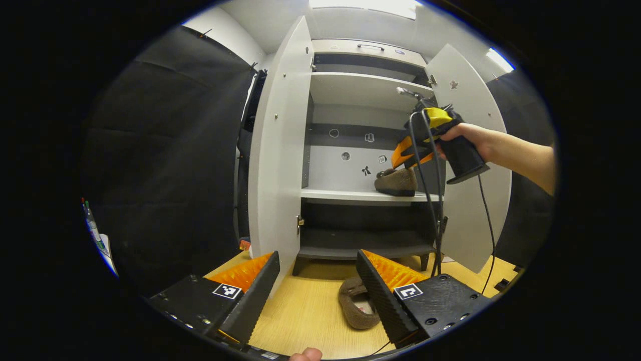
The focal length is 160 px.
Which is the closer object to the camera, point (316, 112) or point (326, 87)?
point (326, 87)

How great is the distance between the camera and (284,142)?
0.29m

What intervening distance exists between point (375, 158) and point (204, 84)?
1098 millimetres

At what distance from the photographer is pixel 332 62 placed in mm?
526

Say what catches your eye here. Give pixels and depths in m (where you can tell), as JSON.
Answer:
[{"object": "floor", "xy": [305, 311]}, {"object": "shoe cabinet", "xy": [350, 195], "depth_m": 0.420}]

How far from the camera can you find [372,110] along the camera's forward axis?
705 millimetres

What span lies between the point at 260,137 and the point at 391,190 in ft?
1.35

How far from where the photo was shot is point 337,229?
63.5 cm

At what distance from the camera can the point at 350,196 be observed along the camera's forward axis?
42.1 centimetres

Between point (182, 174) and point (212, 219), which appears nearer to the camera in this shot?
point (182, 174)

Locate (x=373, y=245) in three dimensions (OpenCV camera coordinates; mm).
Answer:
(177, 229, 467)

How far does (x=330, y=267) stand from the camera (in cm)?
51.3

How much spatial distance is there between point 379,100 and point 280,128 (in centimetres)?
59.1

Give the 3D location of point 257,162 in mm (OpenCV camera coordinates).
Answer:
(-81, -31, 197)

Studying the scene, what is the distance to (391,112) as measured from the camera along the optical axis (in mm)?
698

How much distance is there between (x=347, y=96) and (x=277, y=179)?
597 mm

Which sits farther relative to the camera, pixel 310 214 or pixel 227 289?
pixel 310 214

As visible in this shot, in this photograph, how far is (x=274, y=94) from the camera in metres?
0.21
